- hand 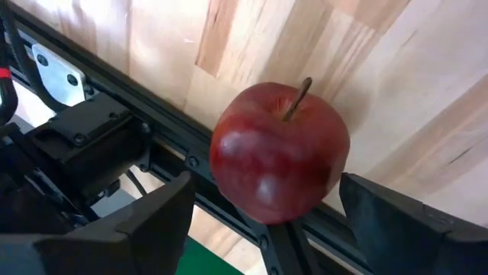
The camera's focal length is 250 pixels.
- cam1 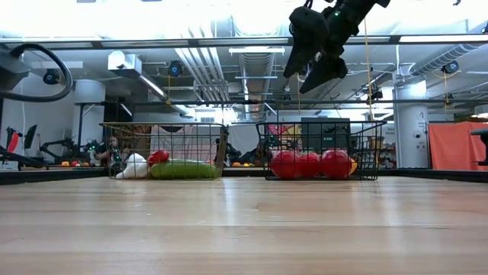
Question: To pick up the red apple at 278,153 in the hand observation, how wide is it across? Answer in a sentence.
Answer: For the red apple at 278,153 in the hand observation, the width is 63 millimeters.

